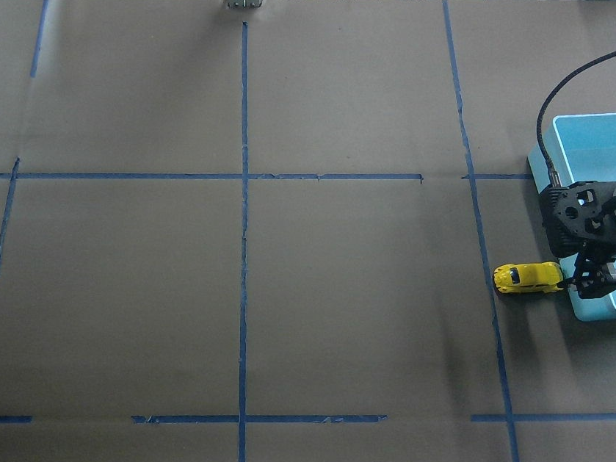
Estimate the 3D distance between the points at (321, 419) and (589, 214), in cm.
44.4
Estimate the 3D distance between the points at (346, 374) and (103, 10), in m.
0.832
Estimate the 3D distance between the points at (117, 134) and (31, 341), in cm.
38.4
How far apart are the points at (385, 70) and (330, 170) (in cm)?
24.4
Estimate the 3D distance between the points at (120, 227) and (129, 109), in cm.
23.3
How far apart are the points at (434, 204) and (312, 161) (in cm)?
22.2
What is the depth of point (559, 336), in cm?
80.3
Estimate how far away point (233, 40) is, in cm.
99.5
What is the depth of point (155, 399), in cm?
76.4
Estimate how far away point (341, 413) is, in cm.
76.1
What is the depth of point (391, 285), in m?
0.830
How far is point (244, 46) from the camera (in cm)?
99.4
